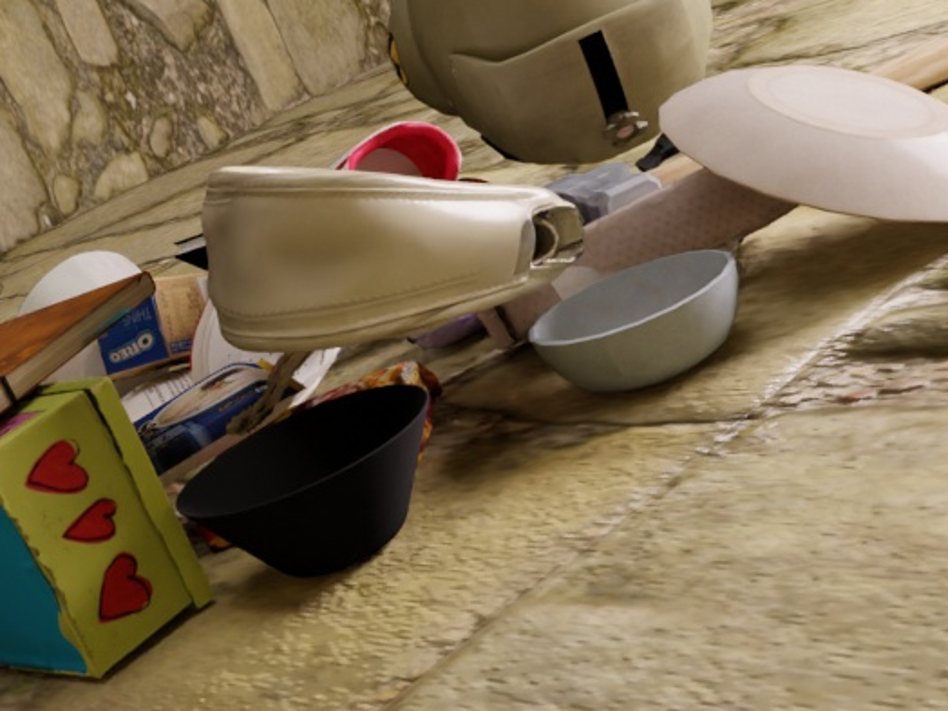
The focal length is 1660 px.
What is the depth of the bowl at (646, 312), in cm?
81.5
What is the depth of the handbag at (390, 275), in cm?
86.3
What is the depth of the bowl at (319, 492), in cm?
75.1
